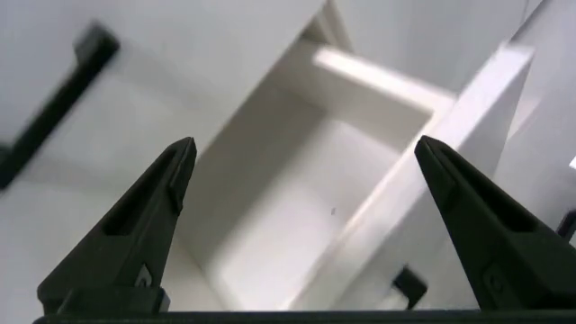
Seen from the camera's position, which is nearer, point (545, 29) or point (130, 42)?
point (130, 42)

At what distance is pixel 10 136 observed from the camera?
0.16 m

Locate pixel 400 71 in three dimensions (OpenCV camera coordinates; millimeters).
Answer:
(143, -120, 365)

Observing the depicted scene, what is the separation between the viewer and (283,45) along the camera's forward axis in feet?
0.81

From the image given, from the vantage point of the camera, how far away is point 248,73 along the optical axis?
0.785 ft

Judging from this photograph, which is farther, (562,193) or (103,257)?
(562,193)

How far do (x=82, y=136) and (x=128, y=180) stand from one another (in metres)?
0.04

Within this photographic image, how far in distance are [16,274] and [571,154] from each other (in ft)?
2.75

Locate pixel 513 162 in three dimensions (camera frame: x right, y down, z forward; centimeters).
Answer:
(48.8, -0.9, 62.2)

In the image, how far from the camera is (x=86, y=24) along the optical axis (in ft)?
0.53

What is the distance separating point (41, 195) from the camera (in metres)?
0.19

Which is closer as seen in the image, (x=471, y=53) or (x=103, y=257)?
(x=103, y=257)

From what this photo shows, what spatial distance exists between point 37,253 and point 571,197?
2.578 ft

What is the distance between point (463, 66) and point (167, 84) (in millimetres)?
460

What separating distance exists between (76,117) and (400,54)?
0.33m

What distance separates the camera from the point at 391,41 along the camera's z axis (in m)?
0.33

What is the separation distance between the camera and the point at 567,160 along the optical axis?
1.860 ft

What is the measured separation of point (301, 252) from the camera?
0.40 meters

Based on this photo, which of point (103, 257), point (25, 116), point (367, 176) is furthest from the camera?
point (367, 176)

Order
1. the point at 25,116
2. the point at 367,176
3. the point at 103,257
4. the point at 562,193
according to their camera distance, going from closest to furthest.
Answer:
the point at 103,257 < the point at 25,116 < the point at 367,176 < the point at 562,193

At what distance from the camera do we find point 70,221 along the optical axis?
203 millimetres

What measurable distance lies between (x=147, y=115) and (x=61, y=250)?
0.381ft

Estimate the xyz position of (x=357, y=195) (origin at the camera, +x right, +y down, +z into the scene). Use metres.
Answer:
(0.094, 0.039, 0.390)
